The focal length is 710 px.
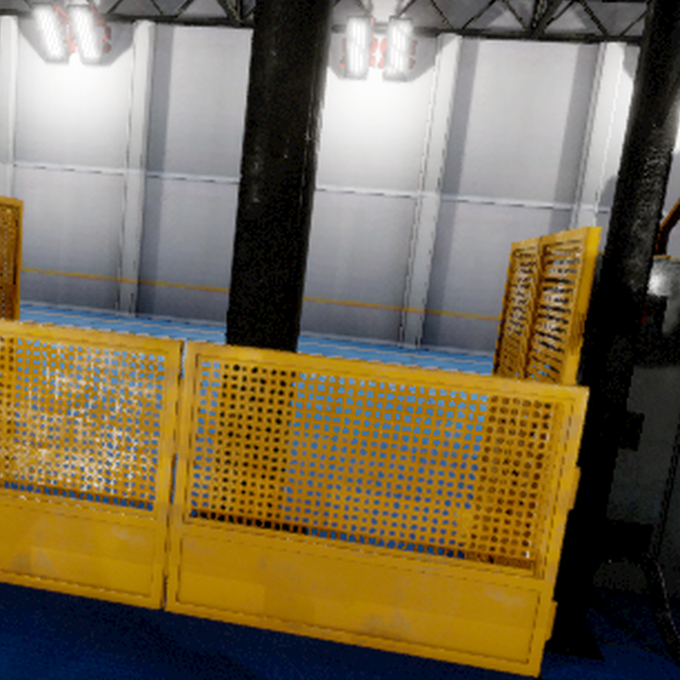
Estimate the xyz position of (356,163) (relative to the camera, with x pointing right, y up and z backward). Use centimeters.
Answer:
(32, 467, -1954)

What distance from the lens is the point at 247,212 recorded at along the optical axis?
4.48 m

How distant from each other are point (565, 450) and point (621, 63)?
1784cm

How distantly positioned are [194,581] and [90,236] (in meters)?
18.1

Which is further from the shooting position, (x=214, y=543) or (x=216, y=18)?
(x=216, y=18)

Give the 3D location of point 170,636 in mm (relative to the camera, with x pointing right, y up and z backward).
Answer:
(-884, -1535, -3500)

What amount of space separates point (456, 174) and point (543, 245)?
1560cm

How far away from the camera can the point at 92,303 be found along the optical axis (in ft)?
66.3

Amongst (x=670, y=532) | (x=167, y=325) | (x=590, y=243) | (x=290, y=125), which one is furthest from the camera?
(x=167, y=325)

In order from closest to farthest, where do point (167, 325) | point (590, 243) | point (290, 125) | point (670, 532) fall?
point (590, 243)
point (290, 125)
point (670, 532)
point (167, 325)

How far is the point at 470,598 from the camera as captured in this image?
368 centimetres

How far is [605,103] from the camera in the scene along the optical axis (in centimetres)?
1893

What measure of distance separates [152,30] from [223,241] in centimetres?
593

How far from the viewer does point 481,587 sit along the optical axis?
12.1 feet

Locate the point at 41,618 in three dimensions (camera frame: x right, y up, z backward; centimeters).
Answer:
(-157, -146, -347)

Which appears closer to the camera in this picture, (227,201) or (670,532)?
(670,532)

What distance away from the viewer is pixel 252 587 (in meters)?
3.74

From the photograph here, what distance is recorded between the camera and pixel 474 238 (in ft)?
64.2

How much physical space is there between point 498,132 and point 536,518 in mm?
17122

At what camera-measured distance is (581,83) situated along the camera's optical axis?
19.1 metres

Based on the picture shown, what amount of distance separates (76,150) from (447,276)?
36.1ft

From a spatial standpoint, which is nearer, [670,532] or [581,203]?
[670,532]

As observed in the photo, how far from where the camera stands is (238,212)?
4.50 metres
